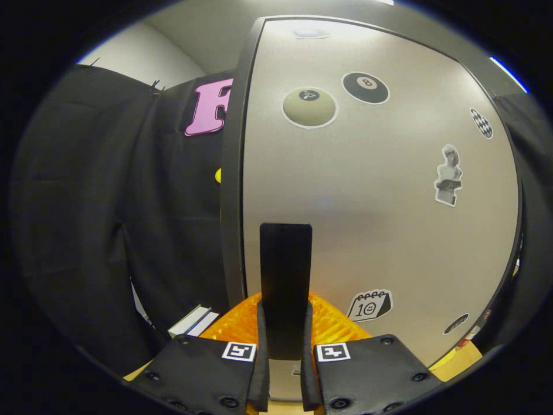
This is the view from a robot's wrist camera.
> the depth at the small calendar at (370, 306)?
Roughly 12.6 cm.
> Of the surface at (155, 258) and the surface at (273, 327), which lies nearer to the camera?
The surface at (273, 327).
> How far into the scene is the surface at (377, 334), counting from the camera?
Roughly 12.7 cm.
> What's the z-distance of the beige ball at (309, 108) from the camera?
Roughly 13.1 cm.
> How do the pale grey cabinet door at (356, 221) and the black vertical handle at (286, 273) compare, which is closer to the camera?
The black vertical handle.
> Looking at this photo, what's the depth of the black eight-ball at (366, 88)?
Roughly 12.3 cm.
